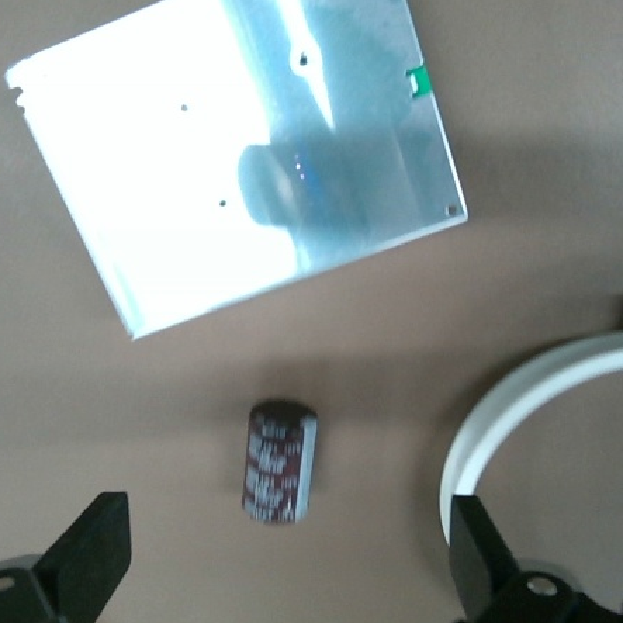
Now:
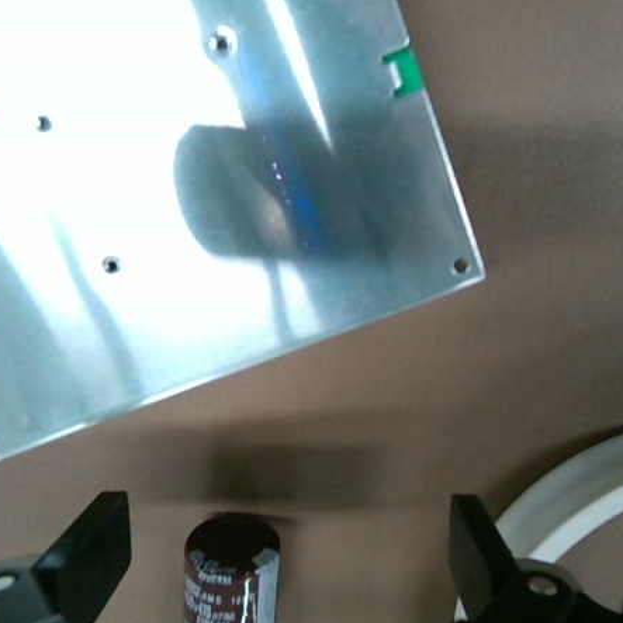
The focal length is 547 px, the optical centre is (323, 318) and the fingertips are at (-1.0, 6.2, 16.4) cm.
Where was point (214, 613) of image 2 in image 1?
[271, 460]
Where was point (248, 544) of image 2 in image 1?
[295, 412]
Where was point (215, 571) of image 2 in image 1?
[274, 426]
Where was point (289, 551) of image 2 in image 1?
[322, 429]
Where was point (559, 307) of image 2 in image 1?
[522, 247]
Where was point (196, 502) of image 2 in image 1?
[254, 389]
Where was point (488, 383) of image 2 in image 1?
[471, 304]
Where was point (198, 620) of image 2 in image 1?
[260, 466]
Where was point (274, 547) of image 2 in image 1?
[313, 418]
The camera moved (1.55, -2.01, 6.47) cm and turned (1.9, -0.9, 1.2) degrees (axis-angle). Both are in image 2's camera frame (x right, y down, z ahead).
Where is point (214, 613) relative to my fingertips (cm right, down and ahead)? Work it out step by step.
Match in image 1: (271, 460)
Lens distortion: small
Corrected for the turn = (271, 460) rotated by (-1.9, 0.9, -1.2) degrees = (282, 480)
Parallax in y = 480 - 613 = -133 px
Pixels from centre = 480 - 318 = 162 px
Depth = (focal length × move down - pixels from centre × move ahead) / parallax = (547 × (-2.01) - 162 × 6.47) / (-133) = (-1099.47 - 1048.14) / (-133) = -2147.61 / (-133) = 16.1 cm
Right of the camera = (x - centre x) × depth / focal length = (214 - 323) × 16.1 / 547 = -3.2 cm
Down from the camera = (y - centre y) × depth / focal length = (613 - 318) × 16.1 / 547 = 8.7 cm
Offset = (right, down, depth) - fingertips = (-3.2, 8.7, 16.1) - (-1.0, 6.2, 16.4) = (-2.2, 2.5, -0.3) cm
Would the fingertips close on that exact spot? no
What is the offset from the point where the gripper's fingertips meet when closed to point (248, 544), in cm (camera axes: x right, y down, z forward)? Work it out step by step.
Match in image 1: (295, 412)
Lens distortion: small
Corrected for the turn = (295, 412) rotated by (-1.9, 0.9, -1.2) degrees = (306, 431)
Parallax in y = 431 - 544 = -113 px
Pixels from centre = 431 - 318 = 113 px
Depth = (focal length × move down - pixels from centre × move ahead) / parallax = (547 × (-2.01) - 113 × 6.47) / (-113) = (-1099.47 - 731.11) / (-113) = -1830.58 / (-113) = 16.2 cm
Right of the camera = (x - centre x) × depth / focal length = (248 - 323) × 16.2 / 547 = -2.2 cm
Down from the camera = (y - centre y) × depth / focal length = (544 - 318) × 16.2 / 547 = 6.7 cm
Offset = (right, down, depth) - fingertips = (-2.2, 6.7, 16.2) - (-1.0, 6.2, 16.4) = (-1.2, 0.5, -0.2) cm
Would the fingertips close on that exact spot? yes
